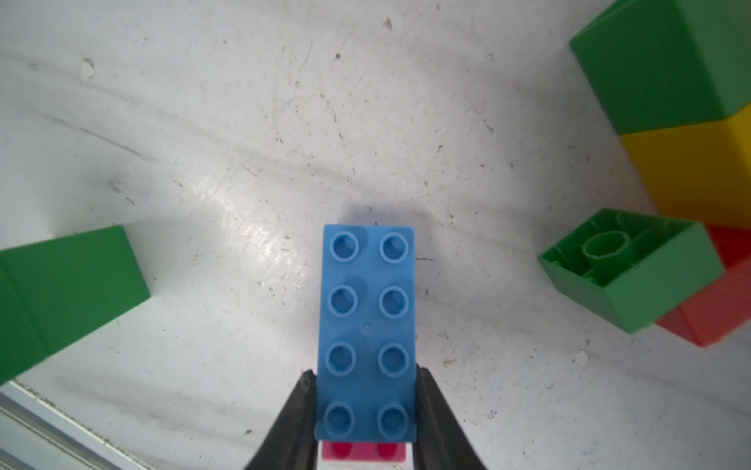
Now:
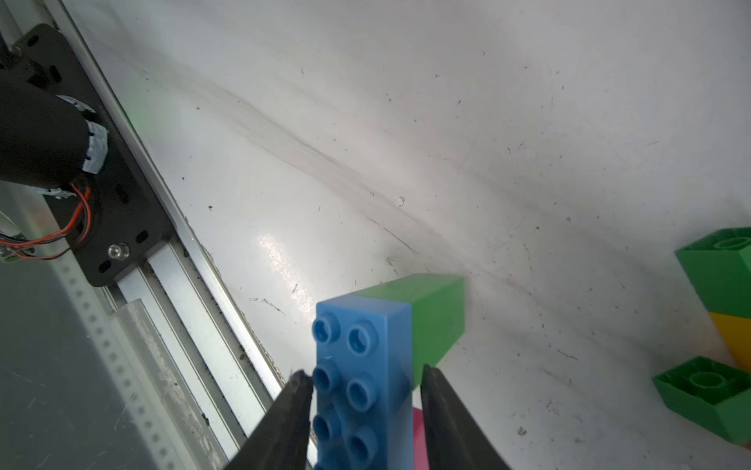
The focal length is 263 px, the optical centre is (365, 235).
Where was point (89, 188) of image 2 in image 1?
moved
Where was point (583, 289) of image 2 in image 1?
[428, 150]
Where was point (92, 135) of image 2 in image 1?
moved
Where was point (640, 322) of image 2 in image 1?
[520, 179]
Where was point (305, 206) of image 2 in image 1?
out of view
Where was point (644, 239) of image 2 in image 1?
[520, 31]
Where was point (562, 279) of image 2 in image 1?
[393, 141]
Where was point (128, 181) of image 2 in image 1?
moved
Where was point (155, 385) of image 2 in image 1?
out of view
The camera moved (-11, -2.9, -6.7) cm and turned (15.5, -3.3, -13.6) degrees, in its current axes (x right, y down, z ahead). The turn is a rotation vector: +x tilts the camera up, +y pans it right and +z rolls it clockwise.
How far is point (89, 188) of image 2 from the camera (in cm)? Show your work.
Match in image 1: it moved, so can't triangulate
Depth by eye ≈ 19.9 cm
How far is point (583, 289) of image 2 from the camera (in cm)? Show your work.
Match in image 1: (428, 150)
Lens distortion: small
Corrected for the turn = (428, 150) rotated by (-15.5, 3.3, 13.6) degrees = (451, 241)
Disparity in x = 451 − 583 = -132 px
Pixels from centre = 451 − 365 = 86 px
Depth = (focal length × move right − pixels from centre × move ahead) ÷ disparity = (263 × (-11) − 86 × (-6.7)) ÷ (-132) = (-2893 − (-576.2)) ÷ (-132) = -2316.8 ÷ (-132) = 17.6 cm
